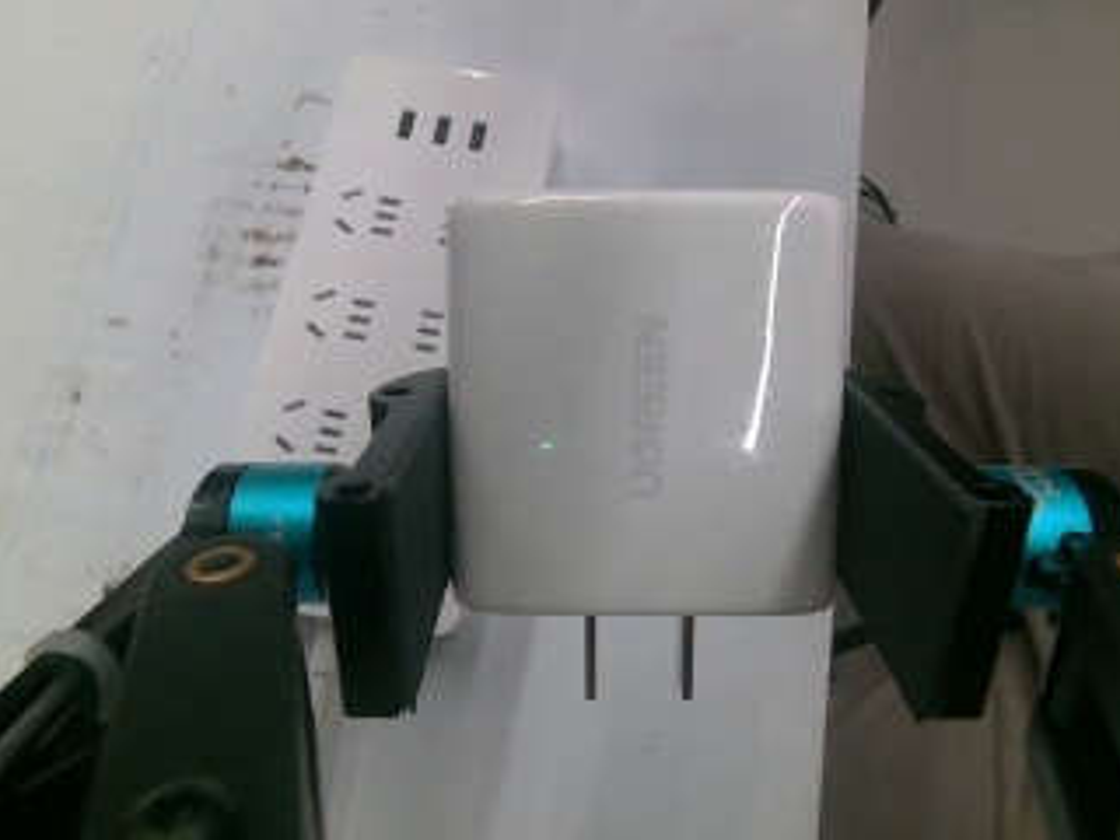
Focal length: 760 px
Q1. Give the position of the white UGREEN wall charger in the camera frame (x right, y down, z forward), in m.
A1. 0.009, -0.014, 0.092

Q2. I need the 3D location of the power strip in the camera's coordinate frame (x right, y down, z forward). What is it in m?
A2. -0.051, -0.111, 0.292

